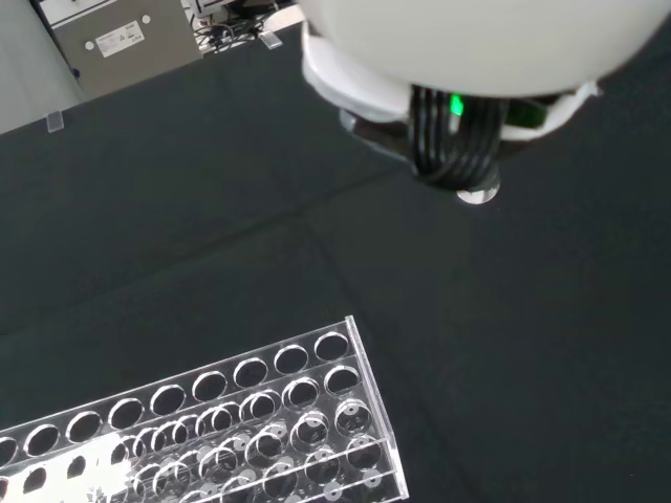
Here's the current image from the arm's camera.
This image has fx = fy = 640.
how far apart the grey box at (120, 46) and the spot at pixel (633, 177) 174.5cm
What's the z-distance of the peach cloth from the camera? not in view
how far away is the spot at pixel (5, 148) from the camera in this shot 72.1cm
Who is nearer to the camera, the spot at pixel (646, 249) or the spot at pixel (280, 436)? the spot at pixel (280, 436)
